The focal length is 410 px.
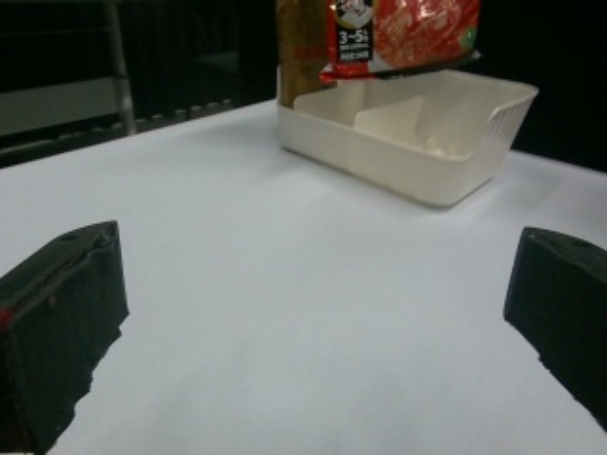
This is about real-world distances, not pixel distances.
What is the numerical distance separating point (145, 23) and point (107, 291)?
2.38 metres

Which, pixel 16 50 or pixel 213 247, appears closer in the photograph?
pixel 213 247

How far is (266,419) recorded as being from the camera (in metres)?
0.19

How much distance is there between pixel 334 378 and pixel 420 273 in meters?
0.12

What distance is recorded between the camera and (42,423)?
2.43 inches

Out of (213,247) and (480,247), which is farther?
(480,247)

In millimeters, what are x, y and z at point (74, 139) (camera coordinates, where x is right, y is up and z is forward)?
(-1178, 455, 2044)

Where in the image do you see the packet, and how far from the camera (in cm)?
[401, 33], 37.9 cm

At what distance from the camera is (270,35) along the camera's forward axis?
1370 mm

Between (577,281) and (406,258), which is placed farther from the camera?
(406,258)

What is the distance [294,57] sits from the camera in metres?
0.43

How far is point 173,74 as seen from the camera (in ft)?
7.65

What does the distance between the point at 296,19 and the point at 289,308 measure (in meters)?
0.31

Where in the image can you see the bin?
[416, 143]

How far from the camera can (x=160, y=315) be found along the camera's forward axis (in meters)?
0.24

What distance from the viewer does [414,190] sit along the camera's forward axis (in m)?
0.38

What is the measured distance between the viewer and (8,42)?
59.08 inches

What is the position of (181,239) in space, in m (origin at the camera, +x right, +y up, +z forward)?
(-0.094, -0.010, 0.312)
